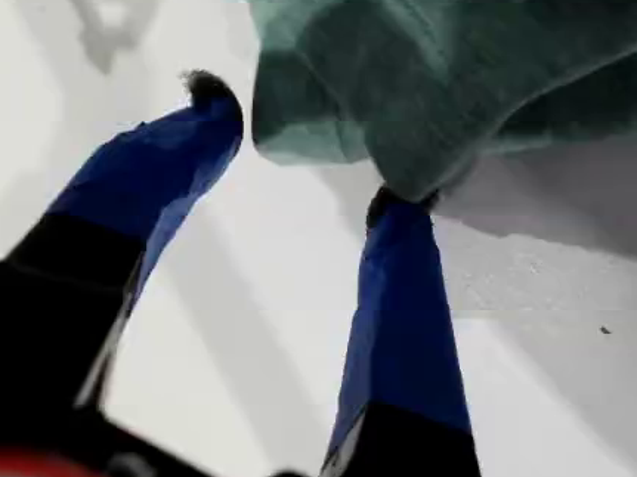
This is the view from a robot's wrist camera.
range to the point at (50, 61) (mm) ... 259
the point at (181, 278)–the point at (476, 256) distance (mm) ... 125
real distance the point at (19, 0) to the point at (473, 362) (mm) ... 194
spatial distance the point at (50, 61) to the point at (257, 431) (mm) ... 147
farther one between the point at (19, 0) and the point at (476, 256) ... point at (19, 0)
